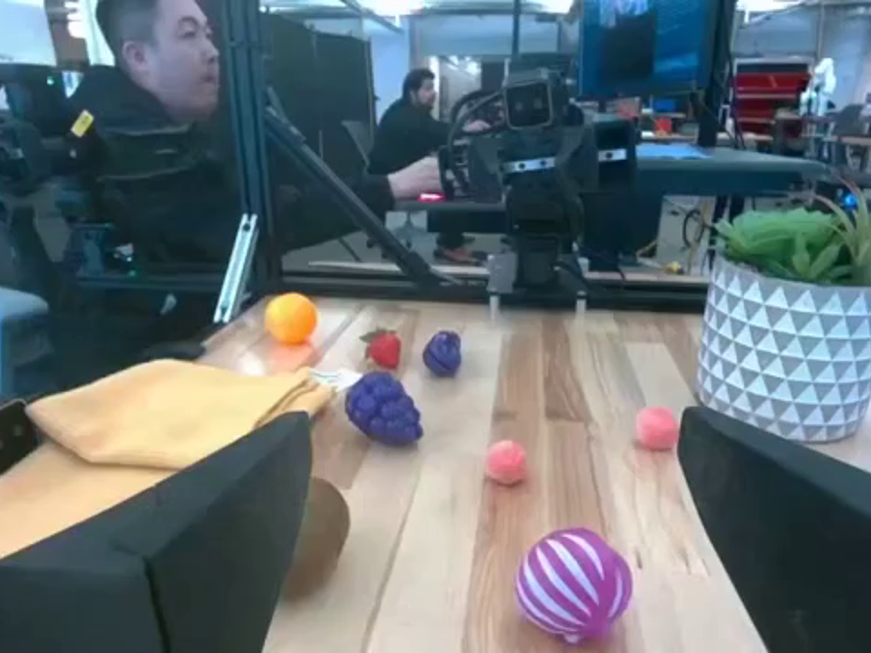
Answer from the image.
Operator check: the white plant pot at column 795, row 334 left or right of TCP?
Answer: Right.
Compute the distance along the gripper's forward axis from the finger tips to the white plant pot. Measure in centimeters.
Answer: 30.2cm in the pointing direction.
